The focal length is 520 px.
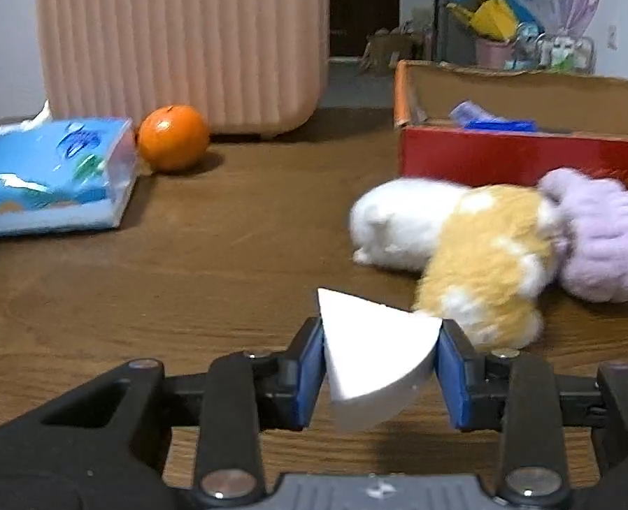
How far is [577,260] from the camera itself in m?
0.251

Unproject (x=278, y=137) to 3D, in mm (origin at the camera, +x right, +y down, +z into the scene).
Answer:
(-37, -120, 528)

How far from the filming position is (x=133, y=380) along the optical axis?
0.093 meters

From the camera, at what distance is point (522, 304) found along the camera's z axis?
220 mm

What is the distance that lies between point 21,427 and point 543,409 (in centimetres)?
8.5

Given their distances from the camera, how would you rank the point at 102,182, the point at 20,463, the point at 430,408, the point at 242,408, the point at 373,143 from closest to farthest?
the point at 20,463, the point at 242,408, the point at 430,408, the point at 102,182, the point at 373,143

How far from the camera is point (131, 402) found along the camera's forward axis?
0.085 meters

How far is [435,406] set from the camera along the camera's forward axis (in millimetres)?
219

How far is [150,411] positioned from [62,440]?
0.065 ft

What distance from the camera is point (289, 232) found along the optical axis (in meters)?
0.359

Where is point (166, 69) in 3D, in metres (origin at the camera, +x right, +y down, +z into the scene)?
(-0.150, -0.178, 0.480)

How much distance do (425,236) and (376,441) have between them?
0.118 m

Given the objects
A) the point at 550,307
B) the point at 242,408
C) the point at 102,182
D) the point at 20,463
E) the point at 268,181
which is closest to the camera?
the point at 20,463

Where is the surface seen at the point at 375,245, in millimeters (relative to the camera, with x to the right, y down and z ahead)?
(35, -5, 301)

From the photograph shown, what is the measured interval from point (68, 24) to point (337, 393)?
498 millimetres

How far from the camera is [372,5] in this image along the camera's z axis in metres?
4.398

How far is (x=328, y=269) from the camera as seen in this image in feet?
1.047

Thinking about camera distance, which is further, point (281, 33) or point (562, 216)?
point (281, 33)

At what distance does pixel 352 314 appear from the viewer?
0.150m

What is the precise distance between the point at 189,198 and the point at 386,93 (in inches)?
131.35

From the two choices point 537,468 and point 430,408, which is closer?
point 537,468

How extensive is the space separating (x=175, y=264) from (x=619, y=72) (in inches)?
72.12
